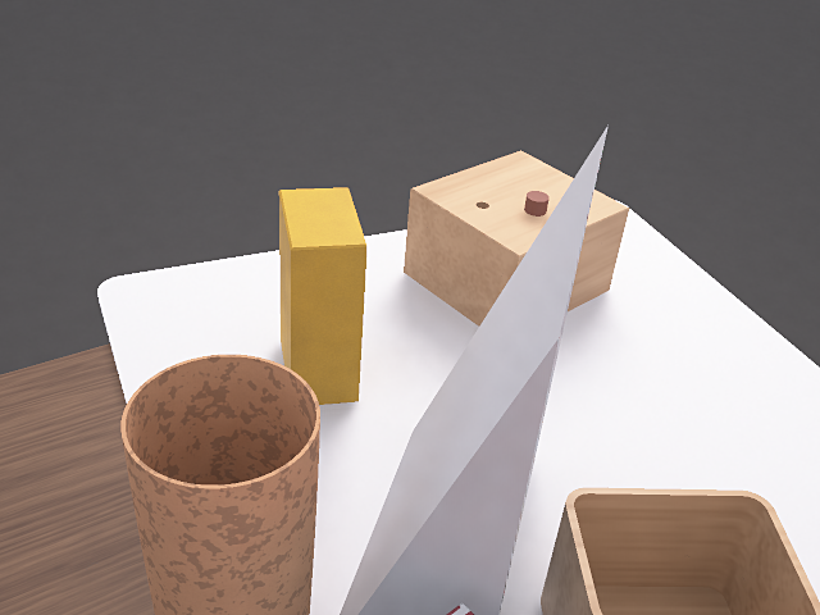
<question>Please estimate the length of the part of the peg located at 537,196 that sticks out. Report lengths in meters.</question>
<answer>0.008 m</answer>
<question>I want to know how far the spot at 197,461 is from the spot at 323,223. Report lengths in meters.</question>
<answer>0.111 m</answer>
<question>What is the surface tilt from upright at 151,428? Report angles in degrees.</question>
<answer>1°</answer>
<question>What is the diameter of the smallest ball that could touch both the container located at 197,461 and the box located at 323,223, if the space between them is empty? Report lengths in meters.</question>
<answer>0.077 m</answer>
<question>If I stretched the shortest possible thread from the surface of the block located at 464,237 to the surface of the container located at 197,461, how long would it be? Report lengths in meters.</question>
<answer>0.161 m</answer>
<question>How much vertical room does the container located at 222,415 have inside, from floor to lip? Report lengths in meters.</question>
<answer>0.085 m</answer>
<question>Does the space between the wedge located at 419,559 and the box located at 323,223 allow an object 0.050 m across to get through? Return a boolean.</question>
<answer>false</answer>
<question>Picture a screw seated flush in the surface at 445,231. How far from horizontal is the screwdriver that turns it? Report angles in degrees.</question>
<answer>0°</answer>
